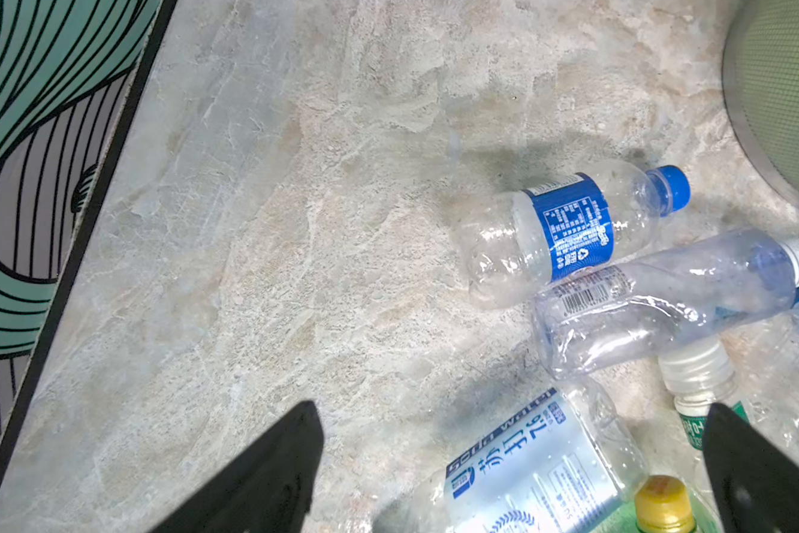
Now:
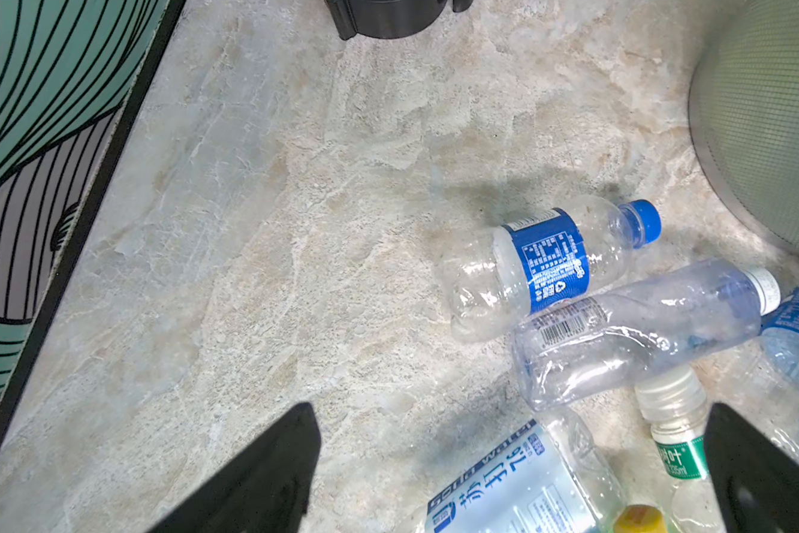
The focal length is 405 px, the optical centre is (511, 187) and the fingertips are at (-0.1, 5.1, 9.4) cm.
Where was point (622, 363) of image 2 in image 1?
[647, 333]
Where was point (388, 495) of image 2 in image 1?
[406, 458]
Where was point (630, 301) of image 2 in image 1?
[656, 271]
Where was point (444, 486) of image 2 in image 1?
[462, 451]
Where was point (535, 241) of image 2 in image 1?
[557, 207]
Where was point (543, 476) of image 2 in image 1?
[563, 445]
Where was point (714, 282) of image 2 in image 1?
[745, 252]
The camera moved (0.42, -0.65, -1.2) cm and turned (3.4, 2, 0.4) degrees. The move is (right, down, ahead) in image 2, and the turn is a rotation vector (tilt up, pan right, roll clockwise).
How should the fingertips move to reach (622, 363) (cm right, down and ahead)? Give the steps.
Same point in image 1: (647, 333)
Lens distortion: small
Corrected for the turn = (647, 333) rotated by (-3.4, -2, -0.4) degrees = (636, 358)
Parallax in x = 636 - 622 = 14 px
Pixels from centre = 636 - 511 = 125 px
Depth = (focal length · move right - pixels from centre · move ahead) / parallax = (405 · 0.42 - 125 · (-1.2)) / 14 = (170.1 - (-150)) / 14 = 320.1 / 14 = 22.9 cm
Right of the camera ≈ 6.3 cm
Down from the camera ≈ 9.3 cm
Offset = (right, down, depth) - fingertips = (6.3, 9.3, 22.9) - (-0.1, 5.1, 9.4) = (6.4, 4.2, 13.5) cm
Between the fingers? no
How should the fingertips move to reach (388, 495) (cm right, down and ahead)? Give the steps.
Same point in image 1: (406, 458)
Lens distortion: small
Corrected for the turn = (406, 458) rotated by (-3.4, -2, -0.4) degrees = (388, 498)
Parallax in y = 498 - 495 = 3 px, too small to triangulate
Depth ≈ 24.7 cm
Right of the camera ≈ -7.6 cm
Down from the camera ≈ 17.6 cm
Offset = (right, down, depth) - fingertips = (-7.6, 17.6, 24.7) - (-0.1, 5.1, 9.4) = (-7.5, 12.5, 15.3) cm
Between the fingers? no
